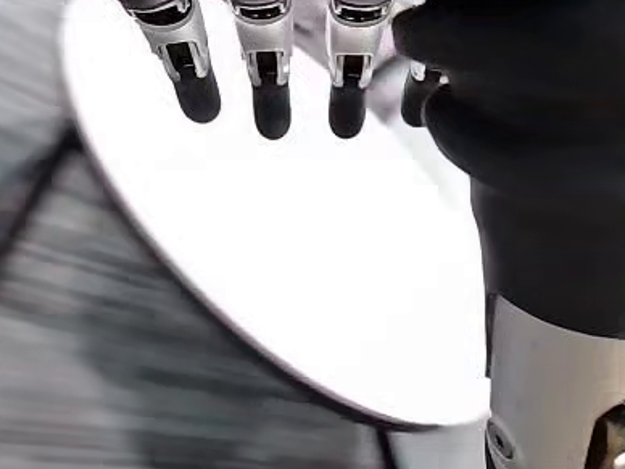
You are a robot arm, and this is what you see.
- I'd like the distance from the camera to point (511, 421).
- about 0.141 m
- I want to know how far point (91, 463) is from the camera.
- about 0.670 m
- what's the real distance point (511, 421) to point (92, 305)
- about 0.804 m
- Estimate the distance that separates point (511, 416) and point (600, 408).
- about 0.027 m
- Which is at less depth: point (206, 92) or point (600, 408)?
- point (600, 408)
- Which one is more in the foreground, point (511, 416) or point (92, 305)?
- point (511, 416)
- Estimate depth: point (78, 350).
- about 0.754 m
